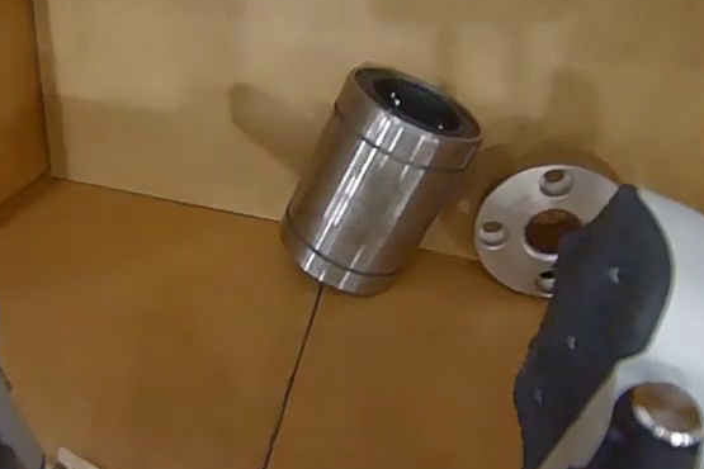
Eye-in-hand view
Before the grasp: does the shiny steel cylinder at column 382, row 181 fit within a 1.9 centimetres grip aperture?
no
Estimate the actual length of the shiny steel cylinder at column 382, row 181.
8.3 centimetres
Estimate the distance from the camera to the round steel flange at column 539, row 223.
23.0 centimetres
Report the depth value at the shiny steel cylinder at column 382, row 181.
20.6 centimetres
